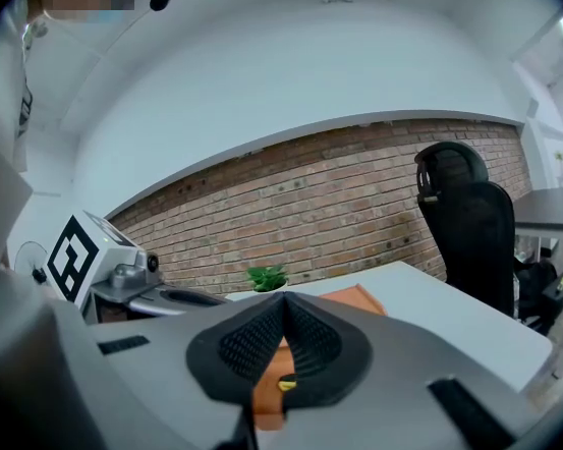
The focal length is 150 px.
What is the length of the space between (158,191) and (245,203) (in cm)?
71.2

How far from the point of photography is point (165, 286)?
0.462 ft

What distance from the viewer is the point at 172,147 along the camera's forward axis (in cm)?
72.8

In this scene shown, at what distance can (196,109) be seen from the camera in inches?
27.16

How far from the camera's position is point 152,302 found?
0.096 m

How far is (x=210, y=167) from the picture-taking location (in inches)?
32.48

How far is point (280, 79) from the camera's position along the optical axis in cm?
60.8

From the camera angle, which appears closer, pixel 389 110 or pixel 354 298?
pixel 354 298

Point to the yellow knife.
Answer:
(285, 384)

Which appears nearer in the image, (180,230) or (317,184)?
(317,184)

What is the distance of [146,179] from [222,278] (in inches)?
31.31

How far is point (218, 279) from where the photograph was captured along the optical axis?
855 mm

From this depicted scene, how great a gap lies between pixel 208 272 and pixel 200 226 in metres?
0.280

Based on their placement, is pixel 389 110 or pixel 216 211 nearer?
pixel 389 110

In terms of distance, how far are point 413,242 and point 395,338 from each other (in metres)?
0.896

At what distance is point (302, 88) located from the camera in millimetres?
594

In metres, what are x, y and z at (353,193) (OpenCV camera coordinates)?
(0.357, -0.152, 0.706)

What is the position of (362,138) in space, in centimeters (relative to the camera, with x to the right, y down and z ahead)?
(42.7, -45.0, 68.0)
